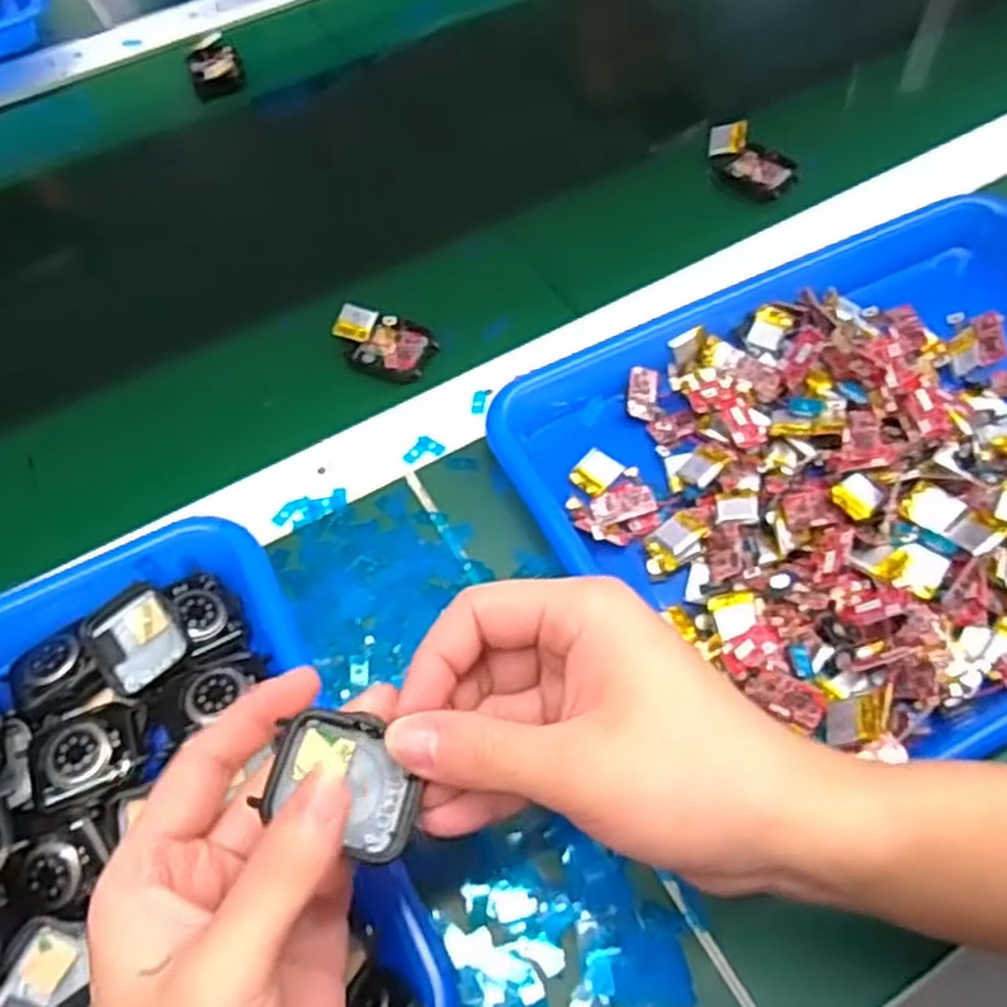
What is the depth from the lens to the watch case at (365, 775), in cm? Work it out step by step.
Edge pixels: (273, 749), (419, 809)
True size across the view ≈ 4.7 cm
Size in pixels = √((419 - 273)² + (809 - 749)²) = 158 px
Focal length ≈ 850 px
Distance = focal length · true size / size in pixels = 850 · 4.7 / 158 = 25.3 cm
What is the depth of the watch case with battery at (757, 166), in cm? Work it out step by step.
Edge pixels: (709, 130), (784, 193)
True size across the view ≈ 6.2 cm
Size in pixels = √((784 - 709)² + (193 - 130)²) = 98 px
Distance = focal length · true size / size in pixels = 850 · 6.2 / 98 = 53.8 cm
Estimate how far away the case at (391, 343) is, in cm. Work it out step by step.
Edge pixels: (332, 326), (432, 359)
True size across the view ≈ 5.9 cm
Size in pixels = √((432 - 332)² + (359 - 326)²) = 105 px
Distance = focal length · true size / size in pixels = 850 · 5.9 / 105 = 47.8 cm
